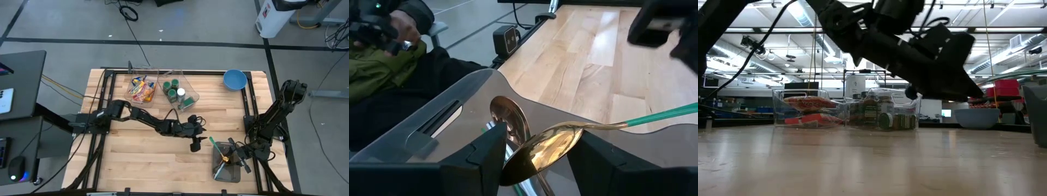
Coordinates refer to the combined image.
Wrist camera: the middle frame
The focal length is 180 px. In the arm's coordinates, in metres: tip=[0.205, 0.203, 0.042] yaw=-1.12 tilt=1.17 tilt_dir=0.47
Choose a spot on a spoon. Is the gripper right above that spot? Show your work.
Spoon: at (553, 141)
Going straight down, the gripper lands at: (537, 176)
Error right in the picture ≈ 0.007 m
Error up in the picture ≈ -0.016 m (measured in the arm's xy plane; from this camera angle, the point appears above the landing spot)
Picture right, in the arm's axes = (cos(yaw), sin(yaw)) = (cos(-1.12), sin(-1.12)) = (0.436, -0.900)
Picture up, in the arm's axes = (-sin(yaw), cos(yaw)) = (0.900, 0.436)
Move = error right * picture right + error up * picture up = 0.007 * (0.436, -0.900) + (-0.016) * (0.900, 0.436) = (-0.011, -0.013) m
New position = tip + move = (0.205, 0.203) + (-0.011, -0.013) = (0.194, 0.190) m
Distance to move = sqrt((-0.011)^2 + (-0.013)^2) = 0.017 m
Lined up (within 0.02 m)? 0.017 < 0.02, so yes
